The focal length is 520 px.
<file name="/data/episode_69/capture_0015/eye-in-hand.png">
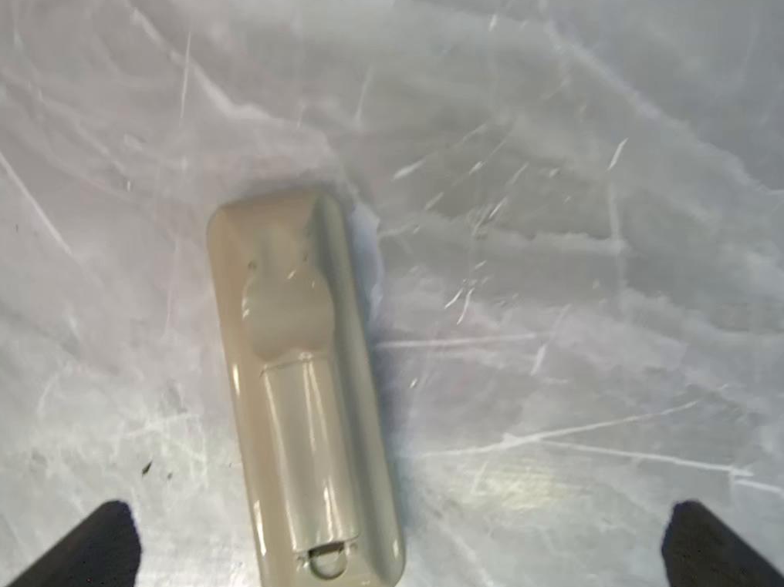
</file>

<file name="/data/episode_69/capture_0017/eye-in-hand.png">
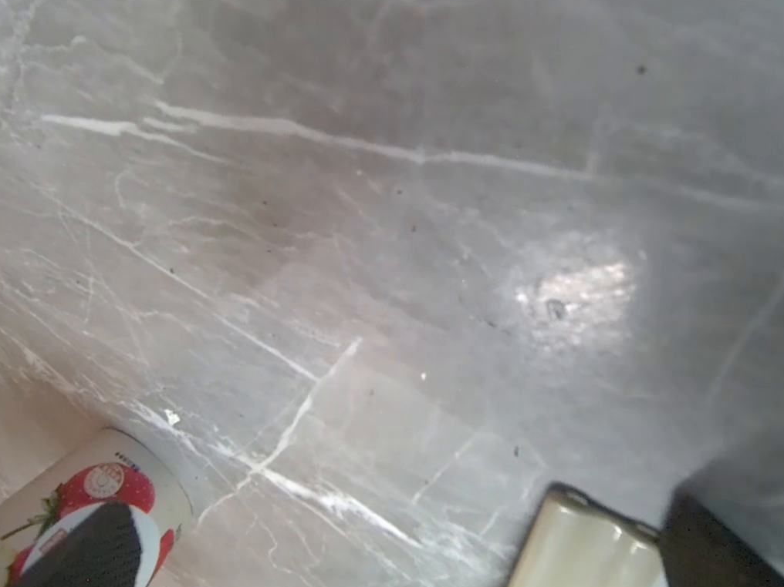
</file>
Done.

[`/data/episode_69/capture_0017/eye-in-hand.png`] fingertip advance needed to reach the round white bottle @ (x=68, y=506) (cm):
5
